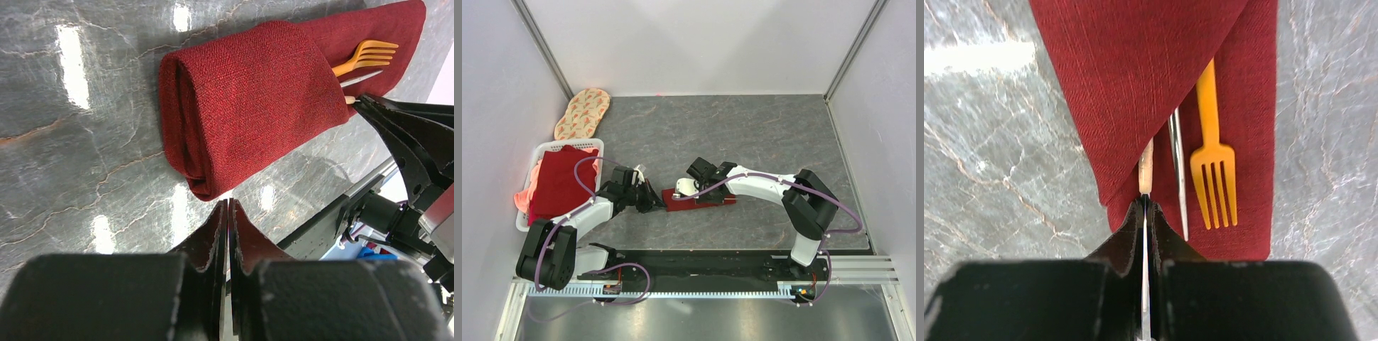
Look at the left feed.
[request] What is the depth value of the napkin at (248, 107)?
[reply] Its depth is about 14.2 cm.
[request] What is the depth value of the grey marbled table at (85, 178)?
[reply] Its depth is about 12.3 cm.
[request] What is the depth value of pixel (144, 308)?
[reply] Its depth is about 3.1 cm.
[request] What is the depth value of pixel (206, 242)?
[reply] Its depth is about 9.1 cm.
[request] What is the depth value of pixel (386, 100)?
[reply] Its depth is about 24.0 cm.
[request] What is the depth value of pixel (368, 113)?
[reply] Its depth is about 23.6 cm.
